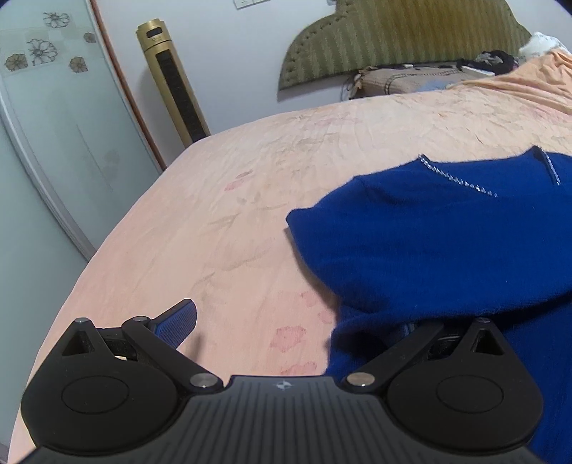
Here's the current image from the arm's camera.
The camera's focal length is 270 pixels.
Which is more close to camera, the pink floral bed sheet seen at (x=268, y=199) or the gold tower fan seen at (x=171, y=78)?
Answer: The pink floral bed sheet.
Estimate the distance from the camera to the spot at pixel (x=481, y=322). A rough figure will do.
Answer: Around 0.08 m.
Tell me if the spot at pixel (x=173, y=338) is beyond 0.05 m from the camera. Reply YES or NO.
Answer: YES.
What's the range from the camera to the spot at pixel (x=62, y=146)? A rough figure will do.
Answer: Around 0.63 m.
How far does the camera sit from the spot at pixel (x=87, y=89)? A rough figure will do.
Answer: Around 0.77 m.
If you measured from the camera, how much farther would the spot at pixel (x=350, y=40) be than the spot at pixel (x=248, y=361)? A rough figure will do.
Answer: Around 0.88 m.
The spot at pixel (x=341, y=112) — depth? A rough figure will do.
Answer: Around 0.50 m.
How far is the gold tower fan seen at (x=171, y=78) located from the pink floral bed sheet seen at (x=268, y=199)? A rough figure will do.
Answer: Around 0.97 m.
